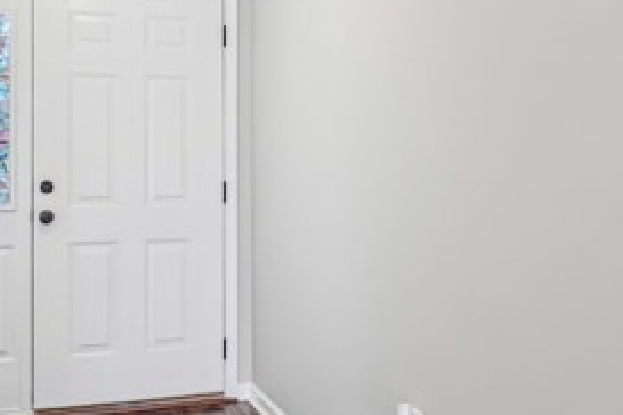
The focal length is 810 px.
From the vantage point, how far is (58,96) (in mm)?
3997

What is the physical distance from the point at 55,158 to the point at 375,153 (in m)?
1.94

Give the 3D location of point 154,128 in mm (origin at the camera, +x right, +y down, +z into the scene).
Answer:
(-800, -407, 4149)

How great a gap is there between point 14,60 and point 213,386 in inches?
75.4

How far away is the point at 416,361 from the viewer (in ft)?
8.11

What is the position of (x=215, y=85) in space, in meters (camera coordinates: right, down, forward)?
(-0.50, -0.64, 4.22)

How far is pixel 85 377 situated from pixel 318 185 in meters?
1.67

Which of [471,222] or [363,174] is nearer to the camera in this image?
[471,222]

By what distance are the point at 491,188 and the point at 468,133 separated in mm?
182

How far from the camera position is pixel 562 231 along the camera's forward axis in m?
1.76

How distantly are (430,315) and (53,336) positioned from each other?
2.34 m

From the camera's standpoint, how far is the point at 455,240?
2229 mm

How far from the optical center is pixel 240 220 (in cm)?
428

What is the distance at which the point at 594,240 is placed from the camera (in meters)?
1.66

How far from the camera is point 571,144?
5.64 feet

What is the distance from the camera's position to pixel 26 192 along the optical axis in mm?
3981

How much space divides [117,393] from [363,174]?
2.04 meters

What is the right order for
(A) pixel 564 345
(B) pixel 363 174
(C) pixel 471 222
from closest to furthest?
(A) pixel 564 345
(C) pixel 471 222
(B) pixel 363 174

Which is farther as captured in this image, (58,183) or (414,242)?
(58,183)

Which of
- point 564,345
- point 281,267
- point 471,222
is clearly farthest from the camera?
point 281,267

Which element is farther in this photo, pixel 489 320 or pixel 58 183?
pixel 58 183

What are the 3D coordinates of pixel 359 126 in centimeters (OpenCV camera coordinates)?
(17, -29, 287)

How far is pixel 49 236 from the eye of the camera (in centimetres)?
403
